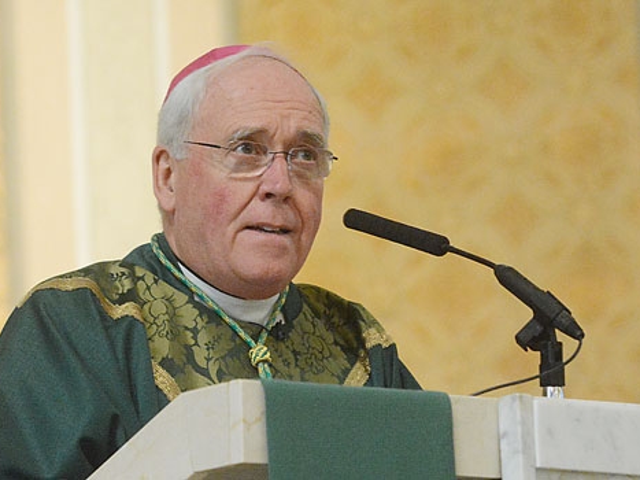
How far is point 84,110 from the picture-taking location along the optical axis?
12.3m

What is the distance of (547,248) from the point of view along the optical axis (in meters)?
13.0

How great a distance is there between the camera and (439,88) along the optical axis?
13.2 meters

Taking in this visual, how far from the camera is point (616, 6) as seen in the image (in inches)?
526

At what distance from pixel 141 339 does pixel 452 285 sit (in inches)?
233

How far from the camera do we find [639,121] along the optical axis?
43.3 ft

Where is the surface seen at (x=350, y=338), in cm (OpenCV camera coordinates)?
(8, 25, 795)

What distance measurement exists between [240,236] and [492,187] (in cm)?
584

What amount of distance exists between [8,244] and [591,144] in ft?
8.56

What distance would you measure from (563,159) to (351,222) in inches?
259

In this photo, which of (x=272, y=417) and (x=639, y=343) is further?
(x=639, y=343)

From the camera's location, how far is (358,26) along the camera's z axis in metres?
13.2

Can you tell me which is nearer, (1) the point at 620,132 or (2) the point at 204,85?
(2) the point at 204,85

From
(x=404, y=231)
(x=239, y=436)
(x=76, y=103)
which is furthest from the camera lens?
(x=76, y=103)

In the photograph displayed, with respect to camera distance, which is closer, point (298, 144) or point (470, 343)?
point (298, 144)

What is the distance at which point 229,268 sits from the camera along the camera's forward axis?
7.36m

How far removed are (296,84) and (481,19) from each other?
5.82 m

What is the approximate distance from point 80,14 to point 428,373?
6.62 feet

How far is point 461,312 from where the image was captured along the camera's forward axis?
12.8 metres

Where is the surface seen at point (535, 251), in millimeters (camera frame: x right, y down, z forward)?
(893, 48, 13001)

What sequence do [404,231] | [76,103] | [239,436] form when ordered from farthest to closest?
[76,103], [404,231], [239,436]

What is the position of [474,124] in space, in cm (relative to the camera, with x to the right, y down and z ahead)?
(65, -49, 1315)

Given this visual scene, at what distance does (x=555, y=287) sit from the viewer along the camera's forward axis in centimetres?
1288
